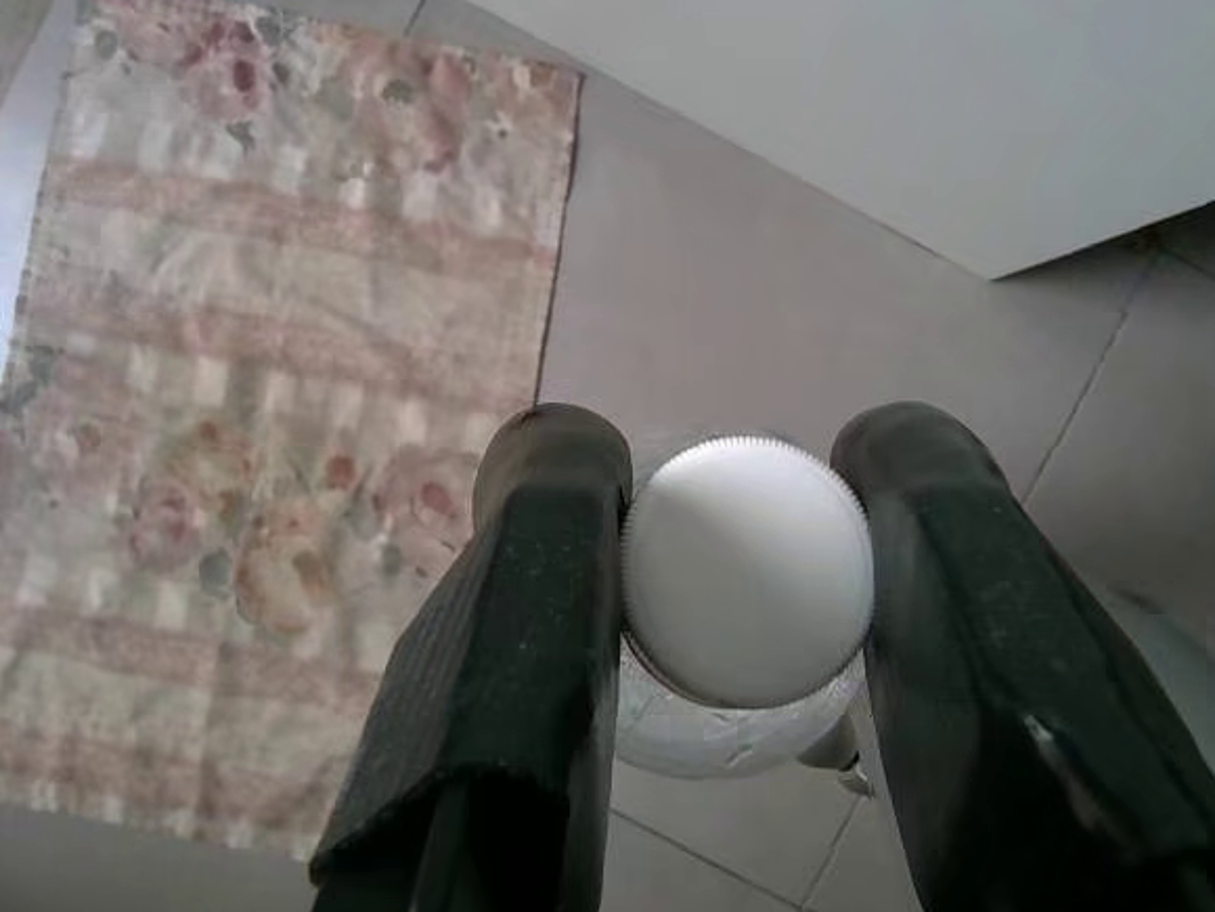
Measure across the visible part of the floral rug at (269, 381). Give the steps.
Actual size: about 61.6 cm
Opposite edges: (181, 836), (339, 23)
Size in pixels = sqrt((339 - 181)^2 + (836 - 23)^2) = 828 px
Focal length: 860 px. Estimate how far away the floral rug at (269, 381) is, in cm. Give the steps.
Distance from the camera = focal length * actual size / size in pixels = 860 * 61.6 / 828 = 64.0 cm
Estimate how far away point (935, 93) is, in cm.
40.4
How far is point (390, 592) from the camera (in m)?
0.642
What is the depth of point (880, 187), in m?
0.574
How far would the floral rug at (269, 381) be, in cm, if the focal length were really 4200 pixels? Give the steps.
Distance from the camera = focal length * actual size / size in pixels = 4200 * 61.6 / 828 = 312.5 cm
